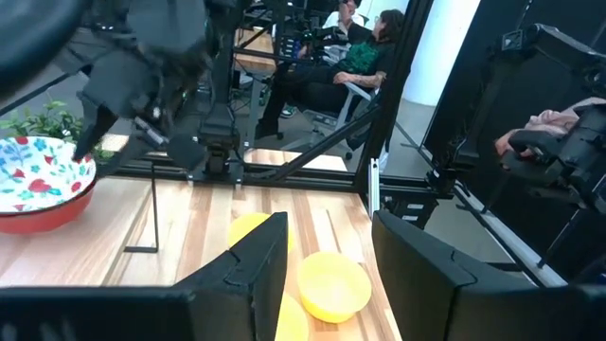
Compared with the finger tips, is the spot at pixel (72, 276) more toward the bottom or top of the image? The spot at pixel (72, 276) is nearer the bottom of the image than the finger tips.
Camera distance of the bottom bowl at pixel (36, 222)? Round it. That's 30 centimetres.
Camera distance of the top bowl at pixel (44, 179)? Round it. That's 37 centimetres.
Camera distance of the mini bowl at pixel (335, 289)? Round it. That's 52 centimetres.
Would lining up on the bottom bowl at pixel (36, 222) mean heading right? no
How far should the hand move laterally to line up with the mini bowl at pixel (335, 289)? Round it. Around 4 centimetres to the right.
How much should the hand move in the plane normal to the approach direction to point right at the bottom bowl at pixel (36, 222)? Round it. Go 28 centimetres to the left and 9 centimetres down.
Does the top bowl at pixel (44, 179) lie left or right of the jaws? Should be left.
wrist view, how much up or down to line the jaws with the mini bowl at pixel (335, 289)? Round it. 31 centimetres down relative to the gripper axis.
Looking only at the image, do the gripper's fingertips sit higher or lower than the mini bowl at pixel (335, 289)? The gripper's fingertips are higher in the image.
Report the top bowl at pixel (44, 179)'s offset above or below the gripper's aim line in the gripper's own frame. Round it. The up/down move of the end effector in its own frame that lines it up with the top bowl at pixel (44, 179) is 8 centimetres down.
